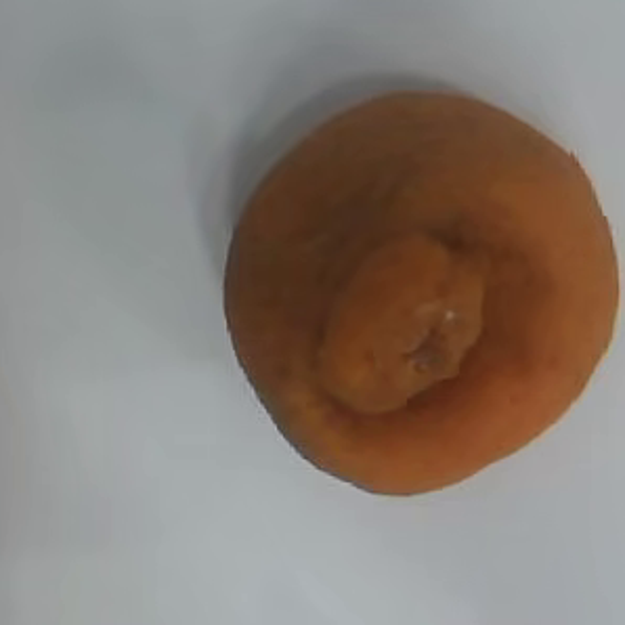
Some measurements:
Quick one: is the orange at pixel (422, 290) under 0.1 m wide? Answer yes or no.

yes

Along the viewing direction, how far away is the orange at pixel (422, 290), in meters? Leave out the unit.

0.19

